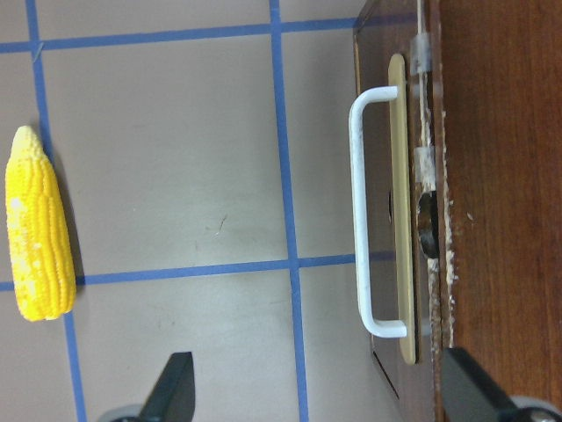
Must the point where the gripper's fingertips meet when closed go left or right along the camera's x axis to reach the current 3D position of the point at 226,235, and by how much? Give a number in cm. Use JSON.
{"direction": "left", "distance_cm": 7.2}

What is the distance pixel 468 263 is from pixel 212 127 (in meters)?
0.285

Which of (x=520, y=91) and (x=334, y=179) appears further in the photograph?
(x=334, y=179)

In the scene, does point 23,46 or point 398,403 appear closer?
point 398,403

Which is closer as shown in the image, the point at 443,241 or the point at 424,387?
the point at 443,241

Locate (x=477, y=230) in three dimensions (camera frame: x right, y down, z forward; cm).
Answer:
(10.3, 1.0, 21.7)

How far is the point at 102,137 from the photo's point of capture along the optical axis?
1.359 feet

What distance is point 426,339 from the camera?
0.813 ft

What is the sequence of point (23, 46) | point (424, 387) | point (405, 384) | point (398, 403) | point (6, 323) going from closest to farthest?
point (424, 387) → point (405, 384) → point (398, 403) → point (23, 46) → point (6, 323)

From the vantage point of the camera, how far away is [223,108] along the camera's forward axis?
16.30 inches

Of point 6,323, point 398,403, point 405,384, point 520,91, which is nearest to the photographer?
point 520,91

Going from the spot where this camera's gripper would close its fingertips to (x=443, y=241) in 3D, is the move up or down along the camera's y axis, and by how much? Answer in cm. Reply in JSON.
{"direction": "up", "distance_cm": 4.2}

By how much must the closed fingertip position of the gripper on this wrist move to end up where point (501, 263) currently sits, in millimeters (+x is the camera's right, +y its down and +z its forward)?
(105, -30, 59)

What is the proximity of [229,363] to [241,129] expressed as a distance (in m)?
0.250

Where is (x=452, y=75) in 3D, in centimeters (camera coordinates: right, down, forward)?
(8.7, -7.0, 20.8)

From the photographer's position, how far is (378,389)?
45.0cm

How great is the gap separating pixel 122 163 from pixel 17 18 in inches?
6.85

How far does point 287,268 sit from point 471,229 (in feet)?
0.795

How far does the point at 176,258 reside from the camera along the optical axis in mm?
429

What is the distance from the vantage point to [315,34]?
0.409 meters

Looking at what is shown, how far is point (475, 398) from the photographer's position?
0.390 ft

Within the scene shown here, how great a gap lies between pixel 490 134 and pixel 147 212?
0.329m

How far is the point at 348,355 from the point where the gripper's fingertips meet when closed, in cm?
30.7

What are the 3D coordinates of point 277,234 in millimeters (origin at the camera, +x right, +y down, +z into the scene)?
(-6, 23, 429)

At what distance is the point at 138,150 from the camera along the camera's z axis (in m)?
0.416

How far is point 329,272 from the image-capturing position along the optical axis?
43.5 centimetres

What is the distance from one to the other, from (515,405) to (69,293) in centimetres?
40.1
